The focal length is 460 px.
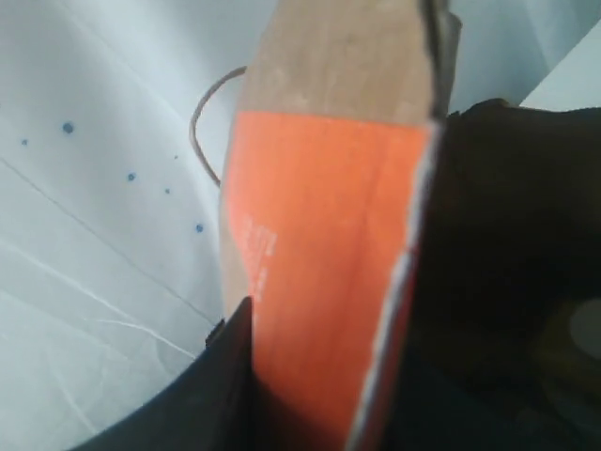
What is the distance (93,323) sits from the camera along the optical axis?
1.801 ft

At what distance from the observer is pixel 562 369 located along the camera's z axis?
0.908 ft

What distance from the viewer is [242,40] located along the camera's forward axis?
52.0 cm

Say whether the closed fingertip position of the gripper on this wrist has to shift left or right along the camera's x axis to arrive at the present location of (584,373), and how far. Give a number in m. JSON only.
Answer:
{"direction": "right", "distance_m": 0.160}

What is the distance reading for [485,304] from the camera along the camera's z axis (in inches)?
12.12

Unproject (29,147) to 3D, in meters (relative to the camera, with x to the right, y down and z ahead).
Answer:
(-0.263, -0.056, 0.455)

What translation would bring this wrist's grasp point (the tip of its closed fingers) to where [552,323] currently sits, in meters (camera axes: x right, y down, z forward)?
(0.158, 0.043, 0.175)

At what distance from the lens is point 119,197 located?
516 mm

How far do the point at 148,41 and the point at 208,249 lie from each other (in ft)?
0.84

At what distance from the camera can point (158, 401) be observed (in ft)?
0.24

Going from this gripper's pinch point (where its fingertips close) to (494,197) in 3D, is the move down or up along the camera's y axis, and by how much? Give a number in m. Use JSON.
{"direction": "up", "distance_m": 0.036}

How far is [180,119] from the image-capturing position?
519 millimetres

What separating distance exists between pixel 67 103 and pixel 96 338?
0.28 m

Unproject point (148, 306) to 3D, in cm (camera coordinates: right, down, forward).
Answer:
(-18.8, 12.7, 57.9)

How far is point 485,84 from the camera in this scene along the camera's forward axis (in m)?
0.77

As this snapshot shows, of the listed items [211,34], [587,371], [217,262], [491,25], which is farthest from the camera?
[491,25]

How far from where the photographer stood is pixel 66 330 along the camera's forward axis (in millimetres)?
535

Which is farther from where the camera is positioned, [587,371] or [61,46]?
[61,46]

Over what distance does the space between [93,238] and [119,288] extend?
0.240 ft

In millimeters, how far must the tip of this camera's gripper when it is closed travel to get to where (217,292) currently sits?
525

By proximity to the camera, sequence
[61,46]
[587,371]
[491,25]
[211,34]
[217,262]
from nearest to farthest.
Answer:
[587,371] < [61,46] < [211,34] < [217,262] < [491,25]

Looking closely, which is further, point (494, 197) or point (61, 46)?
point (61, 46)

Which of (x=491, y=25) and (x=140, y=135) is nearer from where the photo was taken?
(x=140, y=135)

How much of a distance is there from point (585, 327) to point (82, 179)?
0.46 meters

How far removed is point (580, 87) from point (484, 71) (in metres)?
0.26

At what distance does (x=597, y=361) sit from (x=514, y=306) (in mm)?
57

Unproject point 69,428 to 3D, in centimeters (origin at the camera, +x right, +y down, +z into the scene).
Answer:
(-28.8, 28.0, 58.3)
